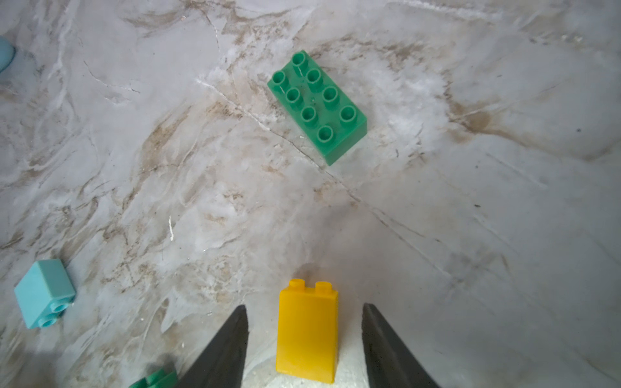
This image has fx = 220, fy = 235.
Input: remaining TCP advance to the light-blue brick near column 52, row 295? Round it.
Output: 5 cm
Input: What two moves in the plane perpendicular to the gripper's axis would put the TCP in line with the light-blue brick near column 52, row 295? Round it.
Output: 20 cm to the left, 6 cm down
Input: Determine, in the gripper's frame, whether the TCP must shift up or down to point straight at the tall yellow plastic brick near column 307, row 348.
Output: down
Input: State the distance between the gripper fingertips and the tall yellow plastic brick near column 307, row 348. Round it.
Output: 3 cm
